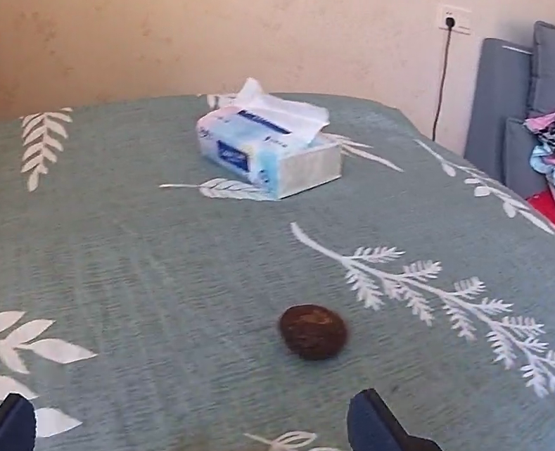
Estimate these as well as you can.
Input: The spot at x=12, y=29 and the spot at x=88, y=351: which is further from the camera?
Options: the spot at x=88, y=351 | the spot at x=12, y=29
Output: the spot at x=12, y=29
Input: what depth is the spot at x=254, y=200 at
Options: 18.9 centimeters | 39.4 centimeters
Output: 39.4 centimeters
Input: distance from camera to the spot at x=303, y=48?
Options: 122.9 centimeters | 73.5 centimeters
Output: 122.9 centimeters
